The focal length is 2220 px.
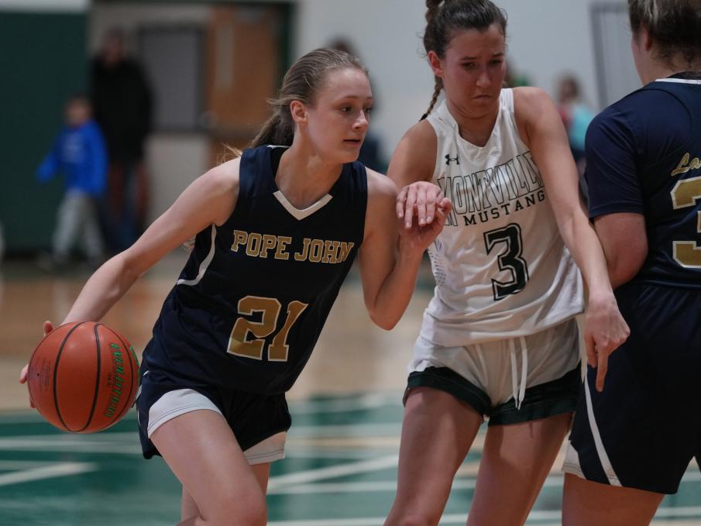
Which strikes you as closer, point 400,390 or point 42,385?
point 42,385

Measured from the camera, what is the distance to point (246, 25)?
1283 inches

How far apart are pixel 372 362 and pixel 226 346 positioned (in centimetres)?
1031

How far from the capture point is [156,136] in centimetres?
3241

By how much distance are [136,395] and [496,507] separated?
112cm

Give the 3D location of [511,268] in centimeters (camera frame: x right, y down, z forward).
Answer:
(48, 2, 661)

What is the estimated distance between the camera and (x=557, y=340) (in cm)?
670

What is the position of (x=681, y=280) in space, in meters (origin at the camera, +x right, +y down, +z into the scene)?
(0.84, 0.05, 5.66)

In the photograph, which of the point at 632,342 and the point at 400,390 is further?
the point at 400,390

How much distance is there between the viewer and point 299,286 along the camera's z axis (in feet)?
20.8

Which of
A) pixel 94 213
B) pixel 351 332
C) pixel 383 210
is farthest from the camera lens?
pixel 94 213

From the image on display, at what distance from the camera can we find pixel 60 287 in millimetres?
23221

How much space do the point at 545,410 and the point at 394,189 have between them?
2.59 feet

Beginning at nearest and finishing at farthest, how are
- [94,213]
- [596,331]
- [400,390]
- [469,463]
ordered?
[596,331]
[469,463]
[400,390]
[94,213]

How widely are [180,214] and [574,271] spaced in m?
1.32

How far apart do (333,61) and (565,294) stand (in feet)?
3.36

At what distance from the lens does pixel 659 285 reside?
224 inches

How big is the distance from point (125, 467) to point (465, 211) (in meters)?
4.82

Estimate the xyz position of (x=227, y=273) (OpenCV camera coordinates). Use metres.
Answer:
(-0.35, 0.03, 6.29)

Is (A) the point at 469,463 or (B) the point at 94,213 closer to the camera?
(A) the point at 469,463

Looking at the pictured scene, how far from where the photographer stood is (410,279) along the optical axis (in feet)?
20.9

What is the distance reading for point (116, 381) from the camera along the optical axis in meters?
6.37

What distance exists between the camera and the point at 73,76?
28316 mm
